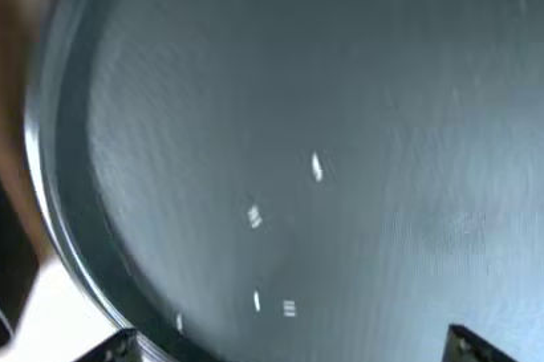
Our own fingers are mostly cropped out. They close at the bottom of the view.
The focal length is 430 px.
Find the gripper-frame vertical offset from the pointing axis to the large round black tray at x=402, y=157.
Relative to where the jaws point in the wrist view, the large round black tray at x=402, y=157 is 0.8 centimeters up.
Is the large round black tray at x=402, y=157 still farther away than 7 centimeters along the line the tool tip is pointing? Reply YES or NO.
YES
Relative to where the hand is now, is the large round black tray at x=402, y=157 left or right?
The large round black tray at x=402, y=157 is positioned to the gripper's right.
